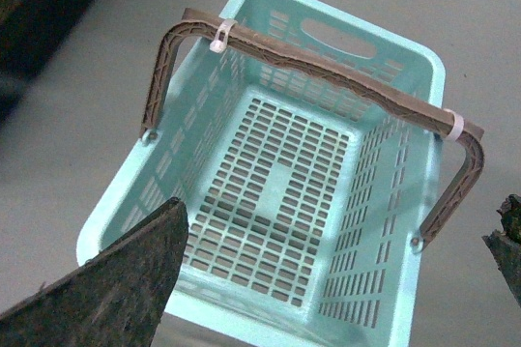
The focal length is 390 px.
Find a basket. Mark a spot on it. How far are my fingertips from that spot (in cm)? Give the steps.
Where the fingertips would meet: pixel (337, 209), depth ≈ 10.2 cm
Basket: pixel (295, 141), depth ≈ 58.6 cm
Ahead = object depth − fingertip depth = 58.6 − 10.2 = 48.4 cm
Right of the fingertips ≈ -2.2 cm
Down from the fingertips ≈ -0.1 cm
Distance = √(ahead² + right² + down²) = √(48.4² + (-2.2)² + (-0.1)²) = 48.5 cm
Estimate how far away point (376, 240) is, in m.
0.415
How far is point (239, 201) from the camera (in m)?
0.524
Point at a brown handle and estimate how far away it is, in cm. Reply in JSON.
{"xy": [247, 41], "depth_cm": 29.1}
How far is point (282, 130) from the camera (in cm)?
58.8
